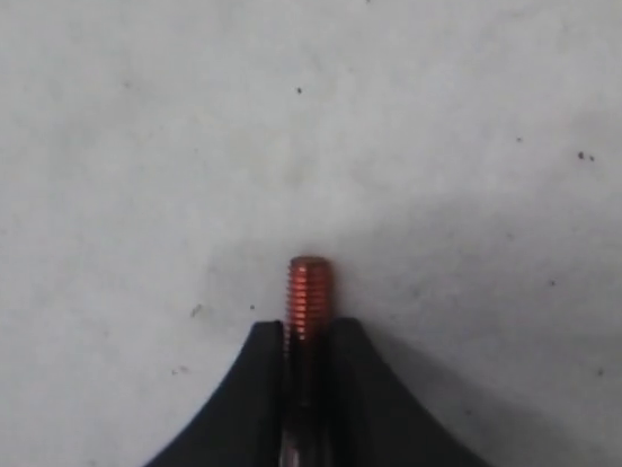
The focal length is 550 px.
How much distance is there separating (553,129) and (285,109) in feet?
0.166

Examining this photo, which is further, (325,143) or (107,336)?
(107,336)

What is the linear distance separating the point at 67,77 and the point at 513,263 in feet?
0.336

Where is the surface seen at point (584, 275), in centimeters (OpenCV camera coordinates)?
(5.1, 0.8, 10.4)

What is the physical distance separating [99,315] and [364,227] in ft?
0.222

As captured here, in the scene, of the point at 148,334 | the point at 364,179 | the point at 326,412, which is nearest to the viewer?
the point at 326,412

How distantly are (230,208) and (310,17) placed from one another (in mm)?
43

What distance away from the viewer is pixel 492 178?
0.342 feet

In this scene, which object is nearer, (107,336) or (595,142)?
(595,142)

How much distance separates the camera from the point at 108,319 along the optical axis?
133 millimetres

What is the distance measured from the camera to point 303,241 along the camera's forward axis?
11.6 cm

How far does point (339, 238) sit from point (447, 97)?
35 millimetres

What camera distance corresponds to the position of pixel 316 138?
0.111 m

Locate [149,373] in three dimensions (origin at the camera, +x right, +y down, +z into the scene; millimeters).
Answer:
(-38, 33, 133)

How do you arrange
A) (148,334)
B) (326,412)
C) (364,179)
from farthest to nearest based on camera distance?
(148,334) > (364,179) > (326,412)

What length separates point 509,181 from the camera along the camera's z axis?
10.4cm

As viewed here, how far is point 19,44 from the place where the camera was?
0.122 metres

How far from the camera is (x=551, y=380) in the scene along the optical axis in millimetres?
111

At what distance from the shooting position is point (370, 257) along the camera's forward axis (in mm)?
113

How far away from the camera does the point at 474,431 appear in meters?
0.117

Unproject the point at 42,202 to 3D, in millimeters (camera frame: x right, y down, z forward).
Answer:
(-63, -7, 130)

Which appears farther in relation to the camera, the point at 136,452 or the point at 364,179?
the point at 136,452

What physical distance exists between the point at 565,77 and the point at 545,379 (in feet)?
0.189
